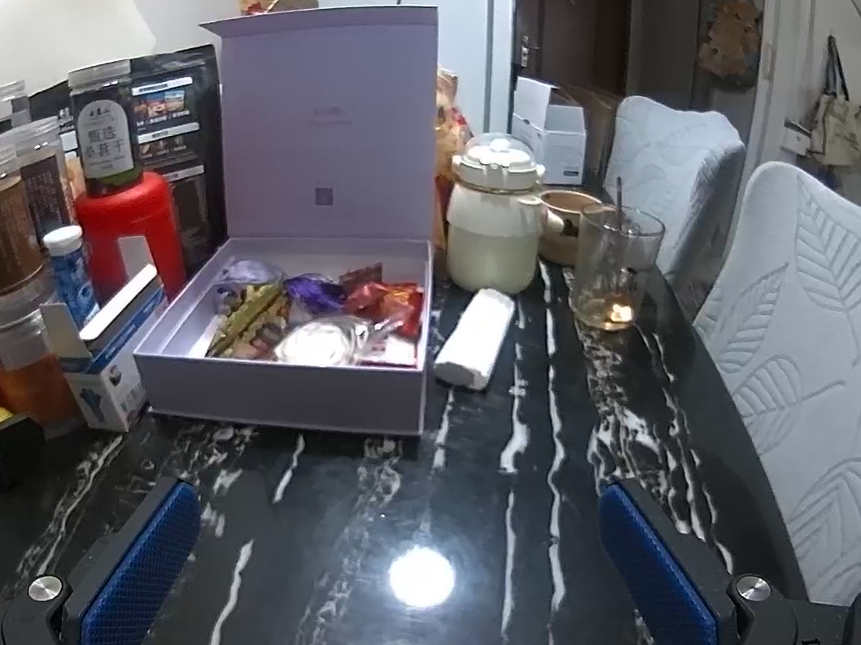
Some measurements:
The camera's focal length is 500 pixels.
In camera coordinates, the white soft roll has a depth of 42.7 centimetres.
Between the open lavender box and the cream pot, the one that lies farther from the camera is the cream pot.
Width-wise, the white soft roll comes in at 4.4 centimetres.
